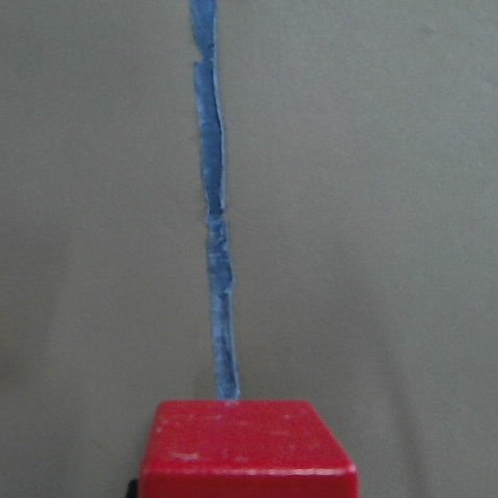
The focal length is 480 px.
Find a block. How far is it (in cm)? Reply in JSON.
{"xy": [252, 448], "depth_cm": 11.9}
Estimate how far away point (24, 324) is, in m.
0.173
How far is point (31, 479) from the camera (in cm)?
17.1
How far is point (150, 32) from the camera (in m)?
0.176
